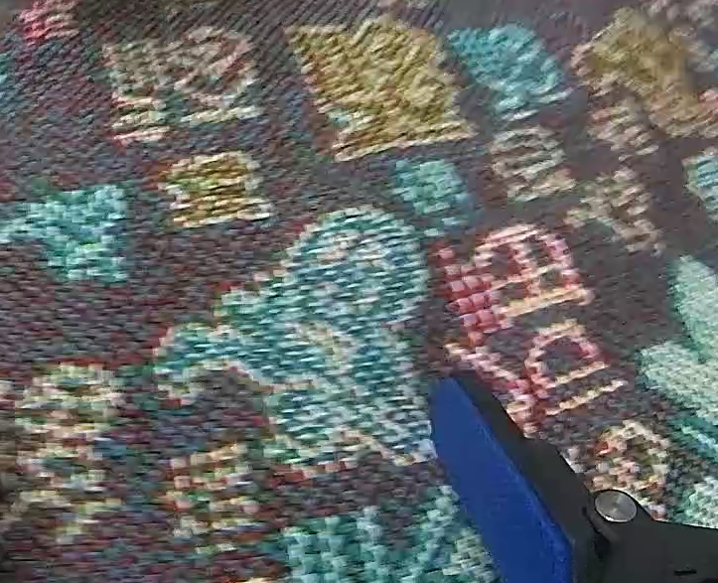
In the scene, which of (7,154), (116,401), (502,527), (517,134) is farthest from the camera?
(517,134)

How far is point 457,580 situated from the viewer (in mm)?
112

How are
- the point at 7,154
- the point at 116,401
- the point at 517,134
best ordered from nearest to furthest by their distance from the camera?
the point at 116,401
the point at 7,154
the point at 517,134

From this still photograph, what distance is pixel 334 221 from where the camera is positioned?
0.143 m

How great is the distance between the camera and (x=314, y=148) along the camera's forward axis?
0.152 meters

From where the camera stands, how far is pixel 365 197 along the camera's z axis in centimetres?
14.8

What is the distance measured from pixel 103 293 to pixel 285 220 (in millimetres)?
44

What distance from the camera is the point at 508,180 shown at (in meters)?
0.159

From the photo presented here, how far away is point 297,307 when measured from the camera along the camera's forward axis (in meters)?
0.131

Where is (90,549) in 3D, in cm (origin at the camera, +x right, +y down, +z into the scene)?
(-4.7, 5.0, 10.0)

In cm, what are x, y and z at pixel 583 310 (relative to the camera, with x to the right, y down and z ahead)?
(5.6, 0.6, 14.5)

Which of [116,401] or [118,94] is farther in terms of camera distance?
[118,94]

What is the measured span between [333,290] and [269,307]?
0.048ft

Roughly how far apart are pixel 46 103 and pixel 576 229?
0.146 metres

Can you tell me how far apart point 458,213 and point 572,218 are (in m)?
0.033

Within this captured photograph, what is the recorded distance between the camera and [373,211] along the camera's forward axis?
0.479 ft

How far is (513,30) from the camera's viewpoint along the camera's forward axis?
190 mm

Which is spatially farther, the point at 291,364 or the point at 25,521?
the point at 291,364

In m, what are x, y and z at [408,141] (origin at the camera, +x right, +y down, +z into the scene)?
(0.014, -0.039, 0.159)

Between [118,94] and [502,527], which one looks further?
[118,94]

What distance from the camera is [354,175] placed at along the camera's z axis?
0.150 metres

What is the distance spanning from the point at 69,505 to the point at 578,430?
107 mm

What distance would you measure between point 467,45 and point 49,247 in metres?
0.138
